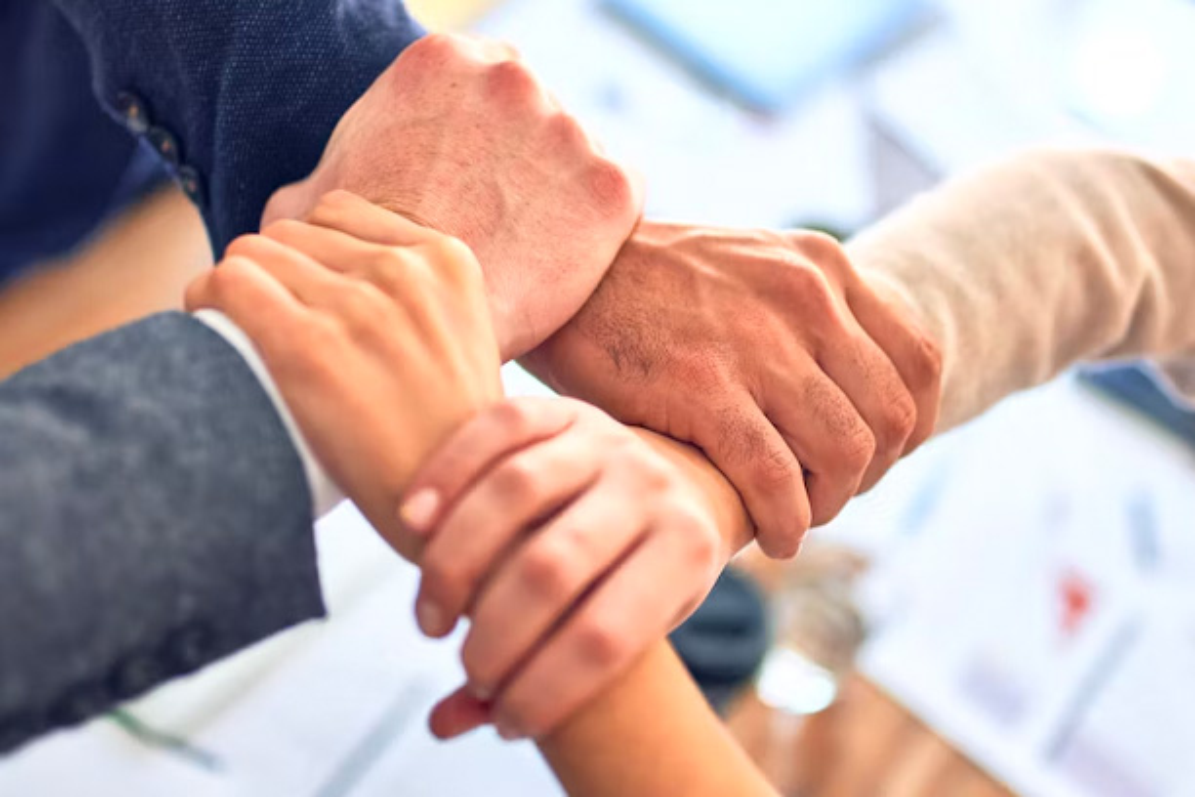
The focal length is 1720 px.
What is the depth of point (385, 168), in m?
0.67
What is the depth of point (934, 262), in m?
0.76
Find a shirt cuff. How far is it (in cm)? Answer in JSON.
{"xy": [254, 362], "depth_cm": 56.2}
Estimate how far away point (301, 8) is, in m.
0.71
